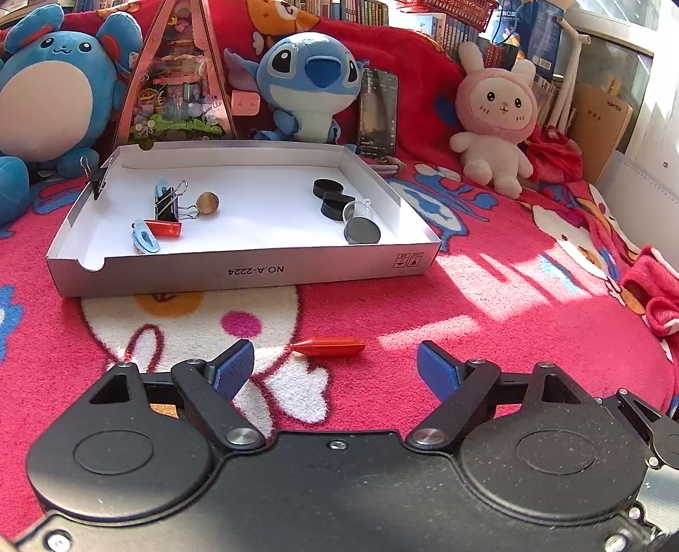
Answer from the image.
Seen from the camera, which is farther off, point x=112, y=243 or point x=269, y=221?
Answer: point x=269, y=221
Quick one: depth of point x=407, y=368? Give it in centimeters. Round it.
Answer: 19
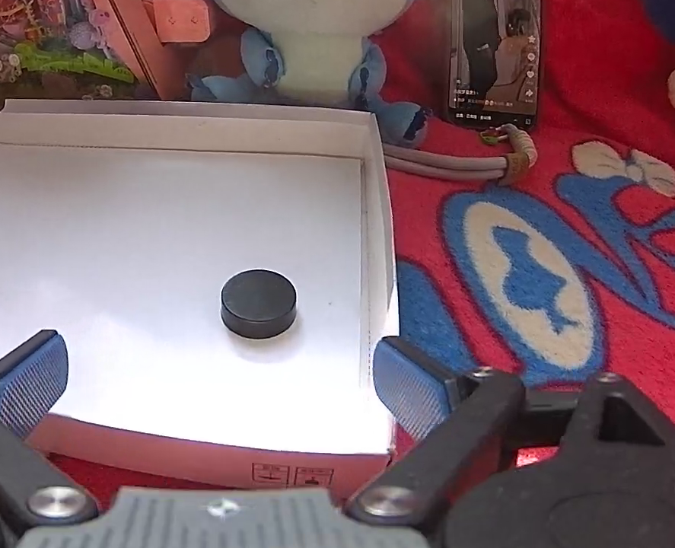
Seen from the camera, which is farther off, point x=135, y=404 or point x=388, y=245?
Answer: point x=388, y=245
Quick one: depth of point x=169, y=405? Give it in centimeters. Round it.
Answer: 21
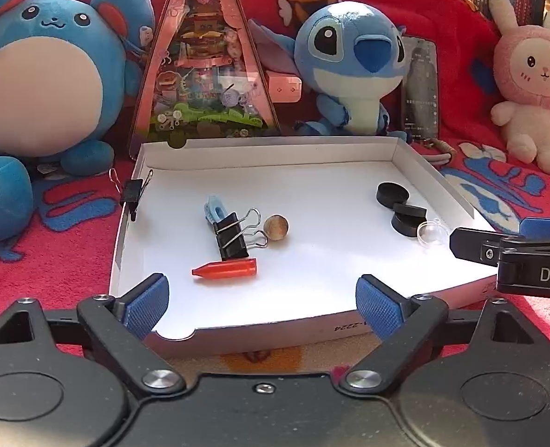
Seen from the camera, which is farther off, point x=189, y=238 or point x=153, y=338?
Answer: point x=189, y=238
Quick one: depth of point x=376, y=243? Give it in centimeters. Round it.
Answer: 29
